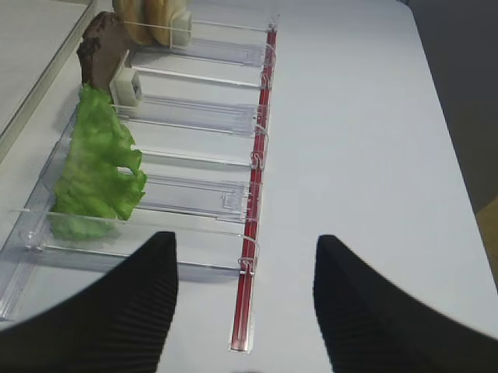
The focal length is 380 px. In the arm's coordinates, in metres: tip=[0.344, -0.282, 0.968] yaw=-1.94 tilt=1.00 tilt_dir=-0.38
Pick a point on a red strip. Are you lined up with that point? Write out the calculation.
Red strip: pixel (253, 234)
Going straight down, the gripper lands at: (244, 358)
Error right in the picture ≈ 0.006 m
Error up in the picture ≈ 0.095 m
Picture right, in the arm's axes = (cos(yaw), sin(yaw)) = (cos(-1.94), sin(-1.94)) = (-0.361, -0.933)
Picture up, in the arm's axes = (-sin(yaw), cos(yaw)) = (0.933, -0.361)
Move = error right · picture right + error up · picture up = 0.006 · (-0.361, -0.933) + 0.095 · (0.933, -0.361) = (0.086, -0.040) m
New position = tip + move = (0.344, -0.282) + (0.086, -0.040) = (0.430, -0.322) m
Length of the move = √(0.086² + (-0.040)²) = 0.095 m
Lined up (within 0.02 m)? 0.095 ≥ 0.02, so no
